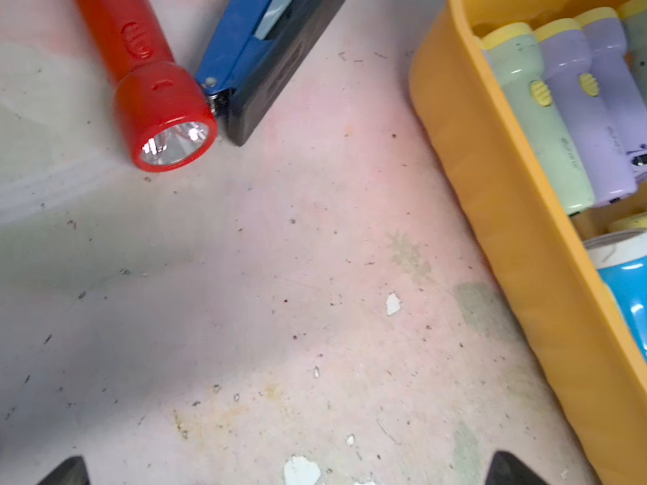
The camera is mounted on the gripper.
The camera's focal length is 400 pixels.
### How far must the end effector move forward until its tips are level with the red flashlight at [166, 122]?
4.8 inches

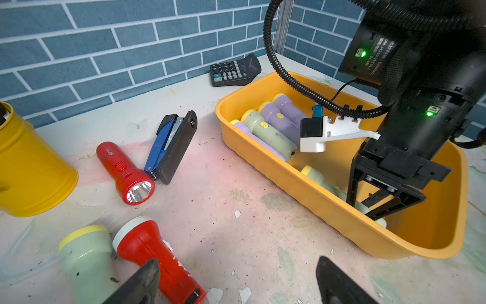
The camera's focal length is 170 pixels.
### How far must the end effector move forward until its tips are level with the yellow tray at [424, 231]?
3.7 inches

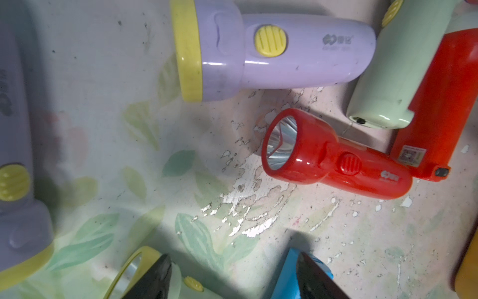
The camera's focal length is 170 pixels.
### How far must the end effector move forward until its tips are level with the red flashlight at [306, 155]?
1.0 inches

